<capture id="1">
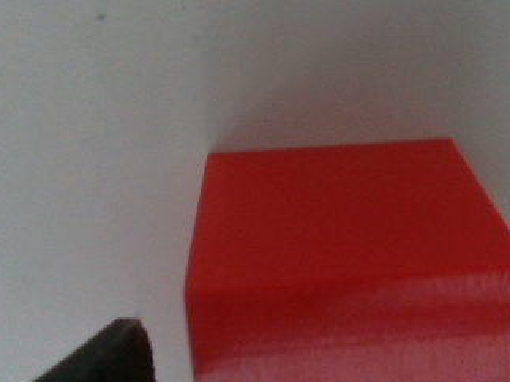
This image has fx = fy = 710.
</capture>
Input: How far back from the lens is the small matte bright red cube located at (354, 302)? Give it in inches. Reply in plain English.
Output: The small matte bright red cube located at (354, 302) sits about 3.8 inches away.
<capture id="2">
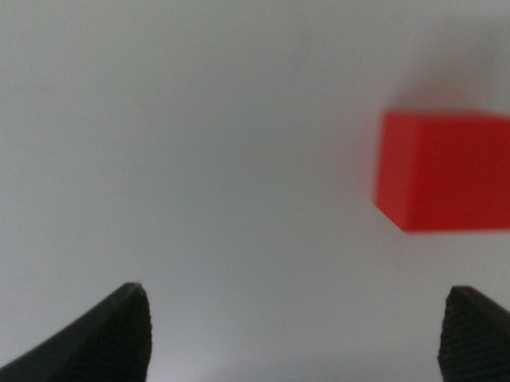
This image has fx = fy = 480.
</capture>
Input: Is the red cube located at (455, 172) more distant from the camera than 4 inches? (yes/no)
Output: yes
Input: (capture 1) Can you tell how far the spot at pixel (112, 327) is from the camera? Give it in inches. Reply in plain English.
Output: It's 4.6 inches away.
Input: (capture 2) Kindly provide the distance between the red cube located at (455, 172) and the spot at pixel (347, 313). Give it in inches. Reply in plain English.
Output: Best guess: 4.0 inches.
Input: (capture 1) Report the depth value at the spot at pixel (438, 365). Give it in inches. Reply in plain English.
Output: The camera is 4.0 inches from the spot at pixel (438, 365).
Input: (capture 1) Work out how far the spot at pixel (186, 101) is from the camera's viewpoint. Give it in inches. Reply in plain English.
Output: Estimated at 5.3 inches.
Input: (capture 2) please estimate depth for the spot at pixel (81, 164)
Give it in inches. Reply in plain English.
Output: Maybe 9.2 inches.
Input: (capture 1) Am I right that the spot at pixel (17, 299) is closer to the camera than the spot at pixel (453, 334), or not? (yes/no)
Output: no
